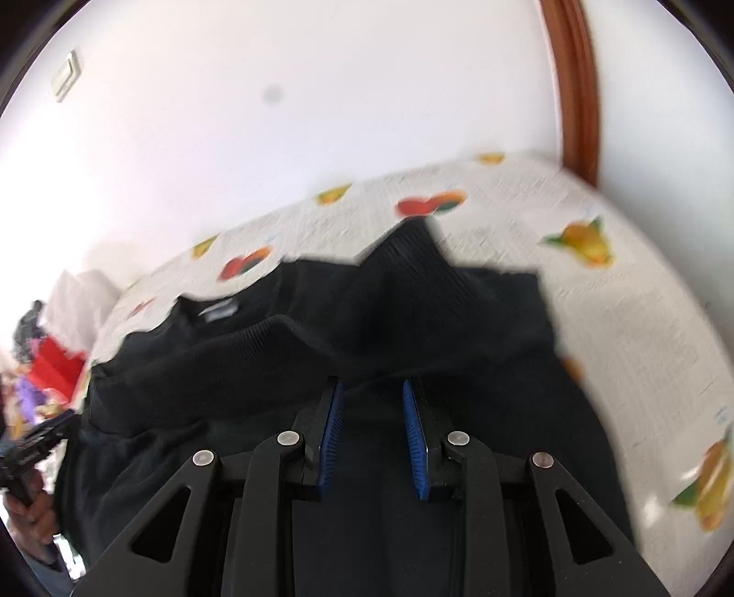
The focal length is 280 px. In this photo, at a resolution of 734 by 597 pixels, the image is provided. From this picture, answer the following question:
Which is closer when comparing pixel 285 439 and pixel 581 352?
pixel 285 439

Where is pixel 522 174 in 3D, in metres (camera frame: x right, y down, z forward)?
(0.210, -0.195, 0.322)

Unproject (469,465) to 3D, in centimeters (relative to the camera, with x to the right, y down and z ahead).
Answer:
(2.6, 4.1, 6.5)

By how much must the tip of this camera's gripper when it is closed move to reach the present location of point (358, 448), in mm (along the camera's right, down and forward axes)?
(-9, 43, 23)

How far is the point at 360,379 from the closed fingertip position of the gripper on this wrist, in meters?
0.047

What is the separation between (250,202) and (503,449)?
46.7 centimetres

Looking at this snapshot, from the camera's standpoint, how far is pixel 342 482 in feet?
0.456

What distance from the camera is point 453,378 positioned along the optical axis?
0.164m

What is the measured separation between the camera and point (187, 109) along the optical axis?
0.886 feet

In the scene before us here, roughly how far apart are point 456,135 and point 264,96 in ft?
0.954

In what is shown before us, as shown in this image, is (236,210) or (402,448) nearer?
(402,448)

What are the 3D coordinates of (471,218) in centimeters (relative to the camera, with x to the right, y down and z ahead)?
(10.6, -10.1, 27.8)

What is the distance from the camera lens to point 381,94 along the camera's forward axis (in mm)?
311

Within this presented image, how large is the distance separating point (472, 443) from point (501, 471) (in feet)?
0.043

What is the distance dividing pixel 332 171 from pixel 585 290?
0.373 m

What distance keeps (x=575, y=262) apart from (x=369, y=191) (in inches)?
11.25

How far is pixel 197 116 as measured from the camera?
0.934 ft

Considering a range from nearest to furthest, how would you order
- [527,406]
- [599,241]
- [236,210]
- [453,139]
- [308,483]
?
[308,483] → [527,406] → [599,241] → [453,139] → [236,210]

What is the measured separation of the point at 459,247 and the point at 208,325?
269 millimetres

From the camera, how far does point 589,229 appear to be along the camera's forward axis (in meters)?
0.222

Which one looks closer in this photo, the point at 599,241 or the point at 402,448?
the point at 402,448

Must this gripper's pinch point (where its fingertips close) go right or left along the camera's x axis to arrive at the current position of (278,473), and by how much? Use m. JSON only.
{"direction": "left", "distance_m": 0.025}

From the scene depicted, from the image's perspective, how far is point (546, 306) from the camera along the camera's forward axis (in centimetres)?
18.0

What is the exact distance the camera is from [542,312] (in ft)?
0.579

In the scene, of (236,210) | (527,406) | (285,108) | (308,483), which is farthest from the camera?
(236,210)

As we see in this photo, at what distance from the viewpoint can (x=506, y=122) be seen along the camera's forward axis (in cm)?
34.1

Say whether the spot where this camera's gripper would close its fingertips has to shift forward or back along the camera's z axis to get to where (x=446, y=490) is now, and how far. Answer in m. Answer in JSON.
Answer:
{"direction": "back", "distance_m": 0.064}
